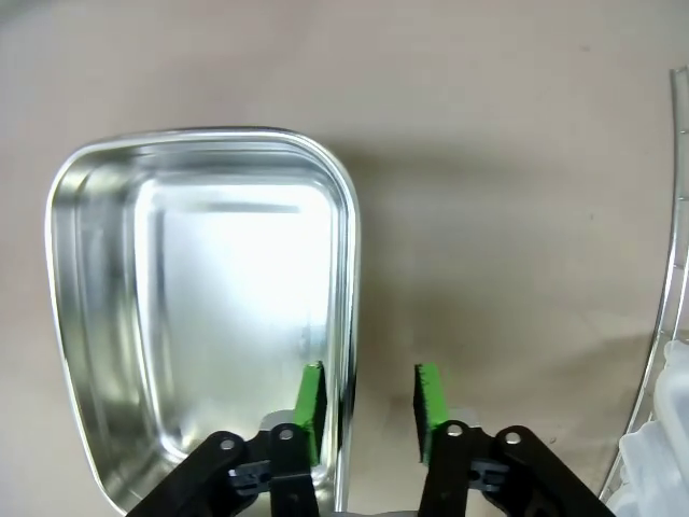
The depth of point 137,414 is 18.0 centimetres.
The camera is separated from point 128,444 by 17.0 centimetres.
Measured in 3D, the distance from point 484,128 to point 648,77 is 10.6 centimetres.
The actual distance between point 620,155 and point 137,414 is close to 28.2 centimetres.
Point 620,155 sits 15.1 centimetres from the camera.
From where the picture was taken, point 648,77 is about 14.1 centimetres away.
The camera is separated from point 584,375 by 17.1 centimetres.
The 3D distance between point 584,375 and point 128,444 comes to 24.2 centimetres.
